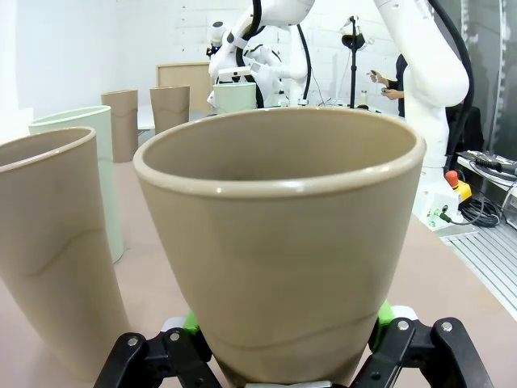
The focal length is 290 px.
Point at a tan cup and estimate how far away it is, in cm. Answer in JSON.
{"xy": [280, 206], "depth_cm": 4.9}
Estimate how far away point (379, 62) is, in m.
2.887
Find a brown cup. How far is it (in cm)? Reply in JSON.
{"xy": [170, 100], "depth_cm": 55.9}
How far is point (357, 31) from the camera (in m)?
1.555
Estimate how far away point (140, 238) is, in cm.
34.0
